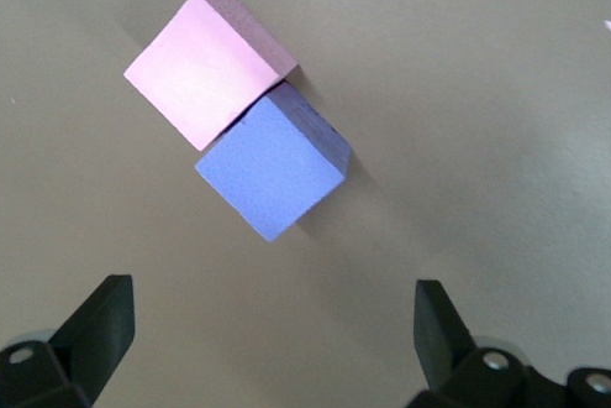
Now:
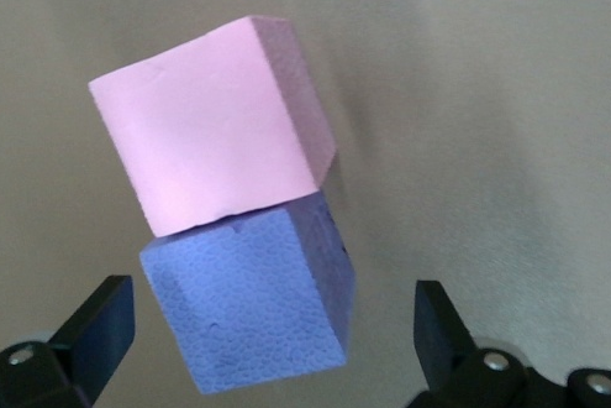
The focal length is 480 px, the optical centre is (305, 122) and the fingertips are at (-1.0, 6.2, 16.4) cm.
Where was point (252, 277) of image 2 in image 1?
[264, 147]
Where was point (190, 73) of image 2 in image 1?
[178, 40]
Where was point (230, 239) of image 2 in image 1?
[242, 130]
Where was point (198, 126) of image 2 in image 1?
[195, 69]
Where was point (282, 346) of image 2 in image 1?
[302, 185]
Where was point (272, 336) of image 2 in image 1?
[293, 180]
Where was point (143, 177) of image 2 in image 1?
[177, 116]
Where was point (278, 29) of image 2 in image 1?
out of view
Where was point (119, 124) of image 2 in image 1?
[149, 90]
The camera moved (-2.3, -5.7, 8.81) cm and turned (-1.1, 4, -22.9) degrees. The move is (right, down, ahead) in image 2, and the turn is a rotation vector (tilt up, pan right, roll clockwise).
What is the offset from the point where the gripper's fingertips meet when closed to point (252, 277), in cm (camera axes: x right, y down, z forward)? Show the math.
Same point in image 1: (264, 147)
Lens distortion: small
Corrected for the turn = (264, 147) rotated by (1.1, -4, 22.9) degrees = (226, 113)
Parallax in y = 113 - 277 = -164 px
Pixels from centre = 113 - 122 = -9 px
Depth = (focal length × move down - pixels from centre × move ahead) / parallax = (480 × (-5.7) - (-9) × 8.81) / (-164) = (-2736 - (-79.29)) / (-164) = -2656.71 / (-164) = 16.2 cm
Right of the camera = (x - centre x) × depth / focal length = (252 - 305) × 16.2 / 480 = -1.8 cm
Down from the camera = (y - centre y) × depth / focal length = (277 - 122) × 16.2 / 480 = 5.2 cm
Offset = (right, down, depth) - fingertips = (-1.8, 5.2, 16.2) - (-1.0, 6.2, 16.4) = (-0.8, -1.0, -0.2) cm
Between the fingers? maybe
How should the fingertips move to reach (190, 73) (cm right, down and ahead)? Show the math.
Same point in image 1: (178, 40)
Lens distortion: small
Corrected for the turn = (178, 40) rotated by (1.1, -4, 22.9) degrees = (187, -22)
Parallax in y = -22 - 73 = -95 px
Pixels from centre = -22 - 122 = -144 px
Depth = (focal length × move down - pixels from centre × move ahead) / parallax = (480 × (-5.7) - (-144) × 8.81) / (-95) = (-2736 - (-1268.64)) / (-95) = -1467.36 / (-95) = 15.4 cm
Right of the camera = (x - centre x) × depth / focal length = (190 - 305) × 15.4 / 480 = -3.7 cm
Down from the camera = (y - centre y) × depth / focal length = (73 - 122) × 15.4 / 480 = -1.6 cm
Offset = (right, down, depth) - fingertips = (-3.7, -1.6, 15.4) - (-1.0, 6.2, 16.4) = (-2.7, -7.8, -1.0) cm
Between the fingers? no
